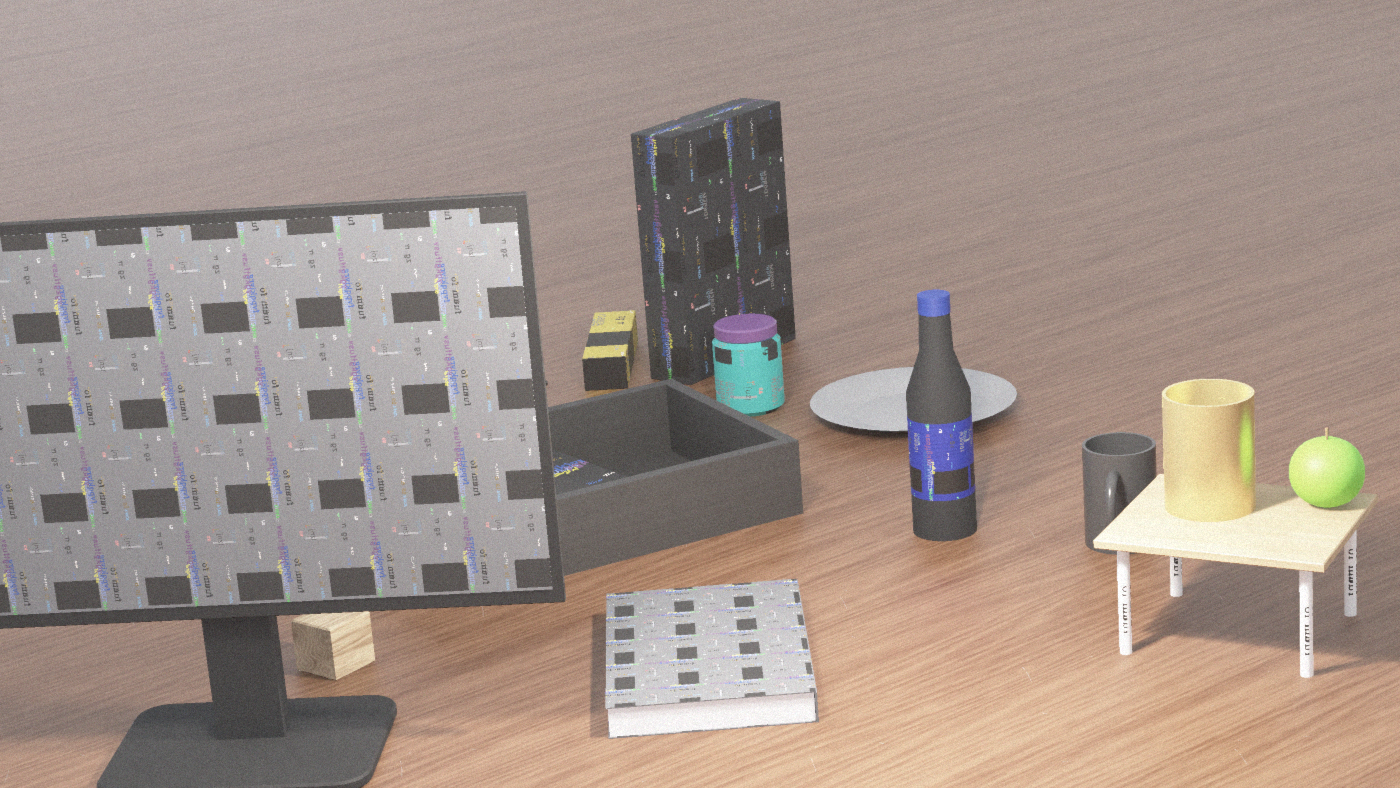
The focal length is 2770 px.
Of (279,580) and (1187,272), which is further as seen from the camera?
(1187,272)

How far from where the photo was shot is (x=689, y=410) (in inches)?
111.28

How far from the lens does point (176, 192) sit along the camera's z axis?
423.9 cm

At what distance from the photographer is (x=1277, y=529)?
2262mm

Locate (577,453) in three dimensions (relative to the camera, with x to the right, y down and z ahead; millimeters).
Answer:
(-125, 61, 2832)

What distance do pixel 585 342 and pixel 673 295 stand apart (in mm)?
247

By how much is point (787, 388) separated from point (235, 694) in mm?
988

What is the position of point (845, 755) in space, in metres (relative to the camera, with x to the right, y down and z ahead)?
(0.113, 0.281, 2.157)

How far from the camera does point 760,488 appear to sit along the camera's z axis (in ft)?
8.702

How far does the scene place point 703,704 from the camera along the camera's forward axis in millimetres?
2214

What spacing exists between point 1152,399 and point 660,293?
0.559 m

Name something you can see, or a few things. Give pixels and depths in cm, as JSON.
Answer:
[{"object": "mug", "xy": [1114, 478], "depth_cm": 247.6}, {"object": "book", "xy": [708, 659], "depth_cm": 228.9}]

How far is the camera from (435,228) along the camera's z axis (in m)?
2.096

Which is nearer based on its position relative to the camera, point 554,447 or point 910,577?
point 910,577

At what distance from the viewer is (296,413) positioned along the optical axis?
2.148 metres

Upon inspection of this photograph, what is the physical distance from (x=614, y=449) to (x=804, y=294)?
0.642 metres

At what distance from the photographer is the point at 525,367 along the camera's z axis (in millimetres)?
2126

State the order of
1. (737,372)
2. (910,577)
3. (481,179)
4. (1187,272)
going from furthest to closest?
(481,179) → (1187,272) → (737,372) → (910,577)
